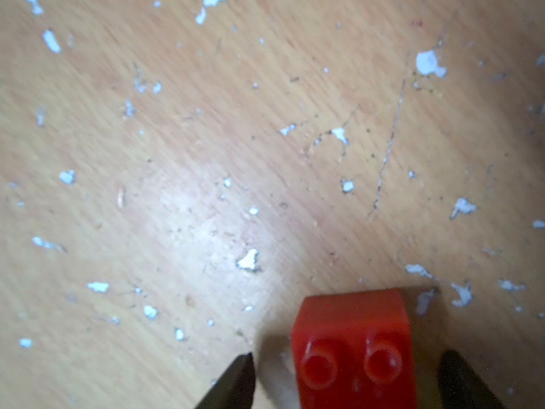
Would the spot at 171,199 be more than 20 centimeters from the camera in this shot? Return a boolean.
False

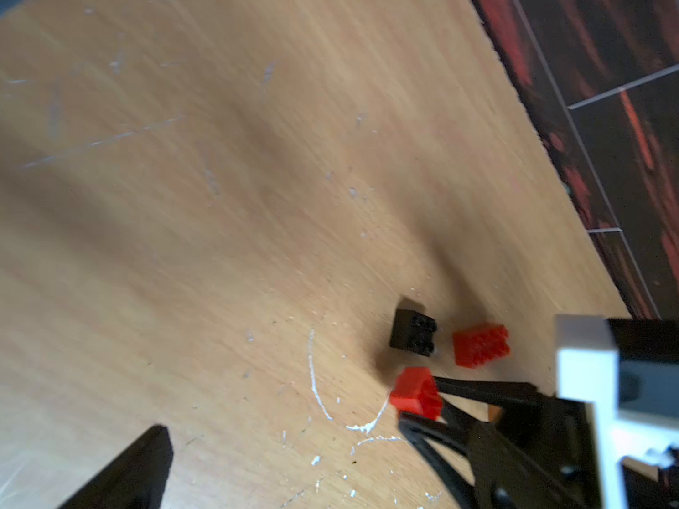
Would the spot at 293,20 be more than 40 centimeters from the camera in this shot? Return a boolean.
False

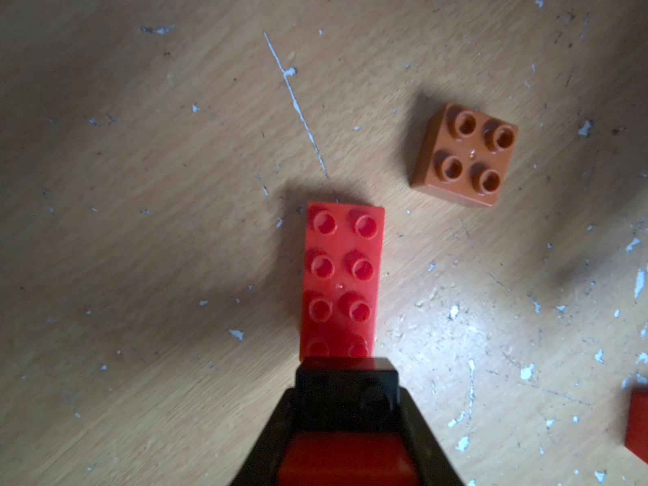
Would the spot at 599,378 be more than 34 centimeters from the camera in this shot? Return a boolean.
False

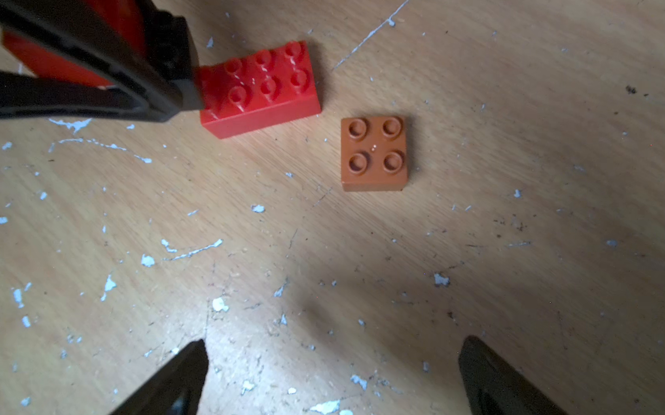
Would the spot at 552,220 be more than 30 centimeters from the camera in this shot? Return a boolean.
False

